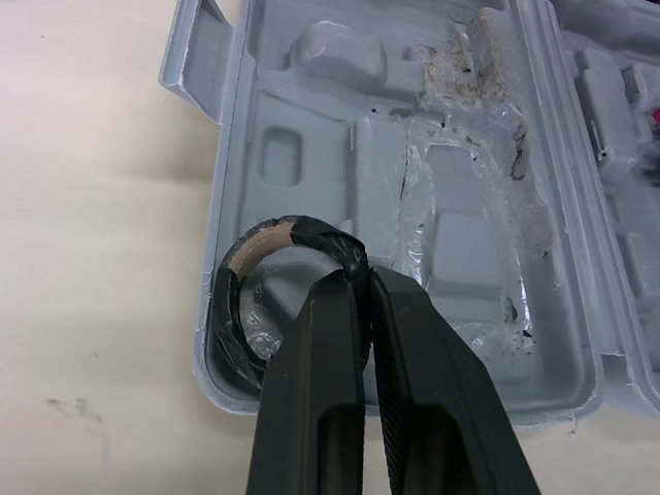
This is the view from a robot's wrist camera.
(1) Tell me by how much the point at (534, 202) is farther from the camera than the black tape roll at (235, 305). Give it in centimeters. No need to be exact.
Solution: 5 centimeters
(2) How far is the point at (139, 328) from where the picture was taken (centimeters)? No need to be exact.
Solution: 12 centimeters
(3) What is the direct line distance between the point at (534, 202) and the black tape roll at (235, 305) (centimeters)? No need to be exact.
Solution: 12 centimeters
